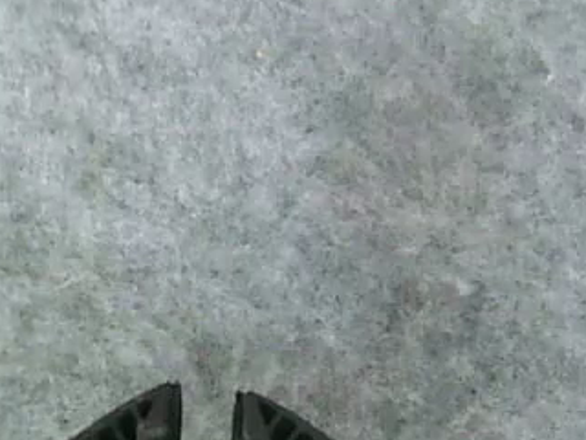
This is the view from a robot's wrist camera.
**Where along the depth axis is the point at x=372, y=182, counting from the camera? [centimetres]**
Roughly 16 centimetres from the viewpoint.

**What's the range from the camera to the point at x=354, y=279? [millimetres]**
It's about 159 millimetres away.

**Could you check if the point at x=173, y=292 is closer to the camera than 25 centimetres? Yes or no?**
Yes.

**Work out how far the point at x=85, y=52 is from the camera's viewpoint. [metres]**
The point at x=85, y=52 sits about 0.16 metres away.

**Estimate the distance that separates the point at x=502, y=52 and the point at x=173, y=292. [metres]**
0.09 metres

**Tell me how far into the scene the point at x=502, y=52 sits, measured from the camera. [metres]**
0.18 metres.

